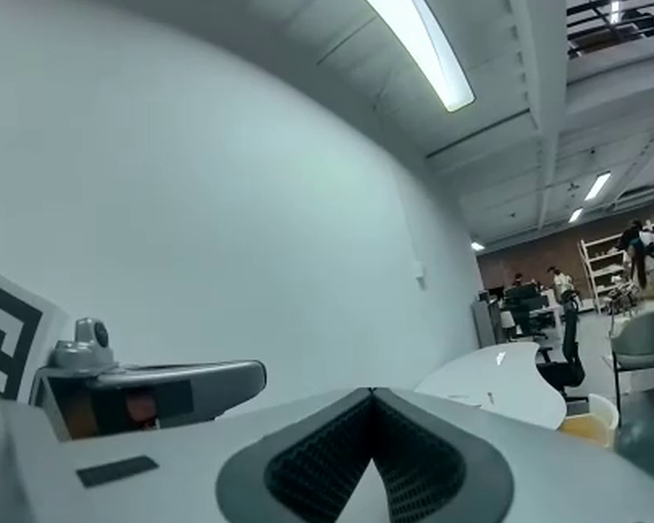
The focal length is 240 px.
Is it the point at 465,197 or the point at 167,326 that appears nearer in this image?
the point at 167,326

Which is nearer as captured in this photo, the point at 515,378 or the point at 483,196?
the point at 515,378

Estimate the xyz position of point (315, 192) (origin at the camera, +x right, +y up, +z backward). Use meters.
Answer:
(-0.047, 0.262, -0.935)

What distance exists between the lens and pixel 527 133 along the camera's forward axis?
5.371 feet

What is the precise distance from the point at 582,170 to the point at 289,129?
457.5 centimetres

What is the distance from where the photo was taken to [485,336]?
6.217ft

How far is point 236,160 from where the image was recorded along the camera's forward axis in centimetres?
72.2

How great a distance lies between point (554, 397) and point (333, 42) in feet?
6.27

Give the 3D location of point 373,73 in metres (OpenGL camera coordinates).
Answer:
(0.254, 1.214, -1.343)

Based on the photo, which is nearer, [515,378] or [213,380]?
[213,380]

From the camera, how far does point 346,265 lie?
0.94 metres

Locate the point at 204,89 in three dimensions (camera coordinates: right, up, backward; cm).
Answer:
(-41.5, 54.8, -68.8)

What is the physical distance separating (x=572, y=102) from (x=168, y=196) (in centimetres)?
273.5

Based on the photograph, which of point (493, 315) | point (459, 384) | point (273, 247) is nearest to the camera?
point (273, 247)

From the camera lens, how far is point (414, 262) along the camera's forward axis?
1.36m

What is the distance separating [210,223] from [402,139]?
182.8 centimetres

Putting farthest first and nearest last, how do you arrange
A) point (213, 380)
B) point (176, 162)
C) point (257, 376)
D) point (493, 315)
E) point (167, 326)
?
point (493, 315)
point (176, 162)
point (167, 326)
point (257, 376)
point (213, 380)

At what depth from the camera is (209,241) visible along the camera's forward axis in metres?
0.61

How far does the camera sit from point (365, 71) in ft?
4.36

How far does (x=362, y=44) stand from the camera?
1.13 metres

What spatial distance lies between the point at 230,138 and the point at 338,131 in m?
0.64

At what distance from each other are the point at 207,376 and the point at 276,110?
1.02 m

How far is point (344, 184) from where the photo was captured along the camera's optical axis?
1087 millimetres
